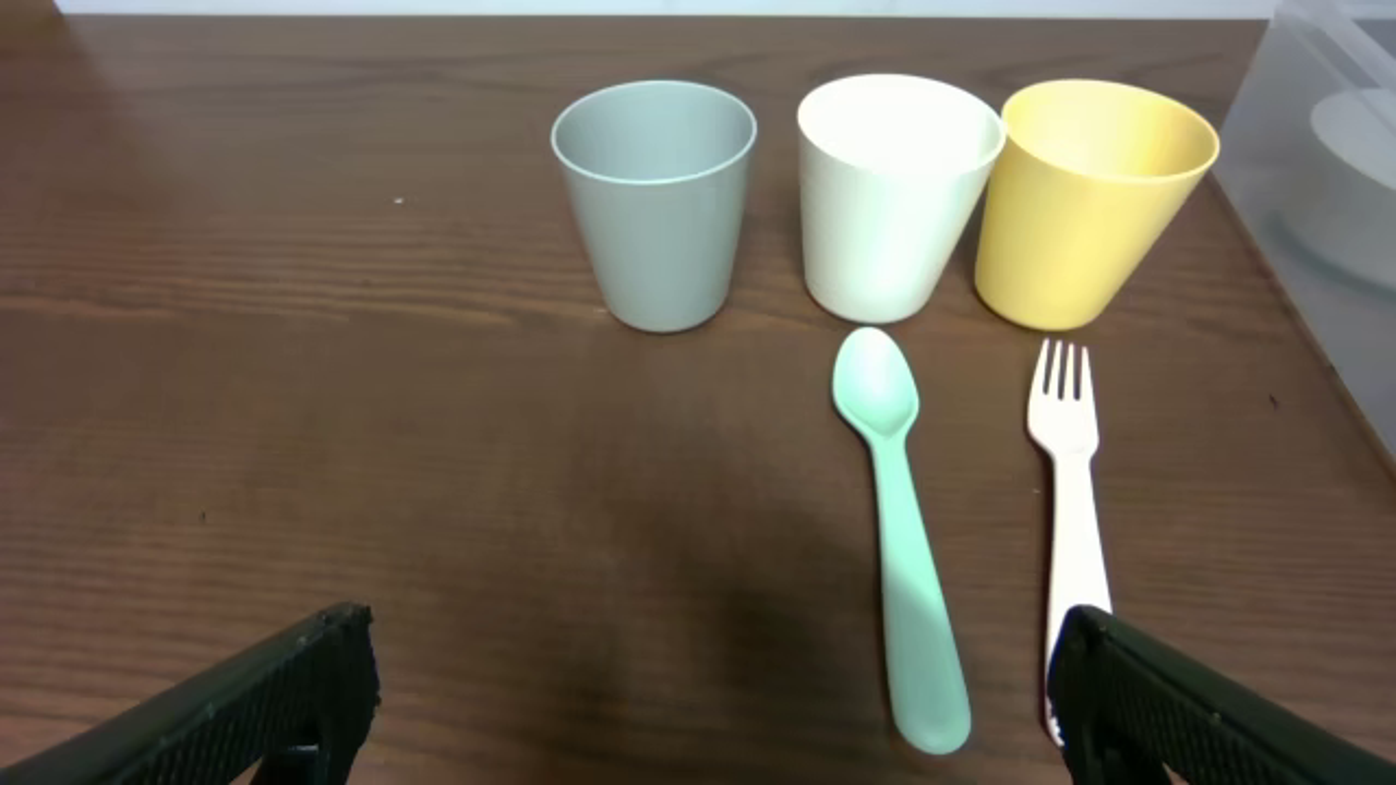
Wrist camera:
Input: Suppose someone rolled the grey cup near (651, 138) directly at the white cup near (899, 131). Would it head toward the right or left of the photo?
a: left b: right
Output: b: right
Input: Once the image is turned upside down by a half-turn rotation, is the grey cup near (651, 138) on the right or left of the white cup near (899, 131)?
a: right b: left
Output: a: right
